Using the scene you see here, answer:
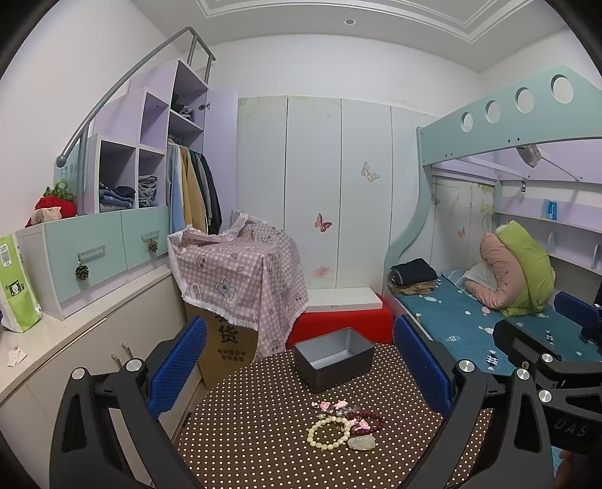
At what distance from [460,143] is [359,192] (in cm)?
81.8

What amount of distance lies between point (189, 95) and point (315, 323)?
6.296ft

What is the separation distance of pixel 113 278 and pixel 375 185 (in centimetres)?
169.3

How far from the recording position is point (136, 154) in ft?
2.490

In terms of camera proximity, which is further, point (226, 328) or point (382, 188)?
point (382, 188)

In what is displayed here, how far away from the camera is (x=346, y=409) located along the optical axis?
335mm

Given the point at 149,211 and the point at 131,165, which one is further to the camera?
the point at 149,211

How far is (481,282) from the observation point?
1275mm

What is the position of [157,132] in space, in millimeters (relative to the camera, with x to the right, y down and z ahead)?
(-788, -650, 960)

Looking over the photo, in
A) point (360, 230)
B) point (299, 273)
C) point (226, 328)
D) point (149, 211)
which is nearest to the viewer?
point (149, 211)

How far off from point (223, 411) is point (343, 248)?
1503mm

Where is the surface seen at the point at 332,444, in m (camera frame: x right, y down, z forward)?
(0.046, 0.297, 0.268)

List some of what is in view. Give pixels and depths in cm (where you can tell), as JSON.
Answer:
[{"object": "pale stone", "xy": [361, 443], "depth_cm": 25.8}, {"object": "brown polka-dot cloth", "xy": [240, 443], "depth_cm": 26.3}, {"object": "open grey metal box", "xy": [334, 359]}, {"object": "red bench", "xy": [338, 323]}, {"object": "dark red bead bracelet", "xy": [367, 414]}, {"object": "cream bead bracelet", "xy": [328, 432]}]

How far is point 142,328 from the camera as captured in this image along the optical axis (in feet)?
2.278

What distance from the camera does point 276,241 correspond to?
1.333 m

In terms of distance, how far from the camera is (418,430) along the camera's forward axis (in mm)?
264

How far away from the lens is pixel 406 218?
167.2cm

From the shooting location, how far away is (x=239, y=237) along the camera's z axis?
4.969 ft
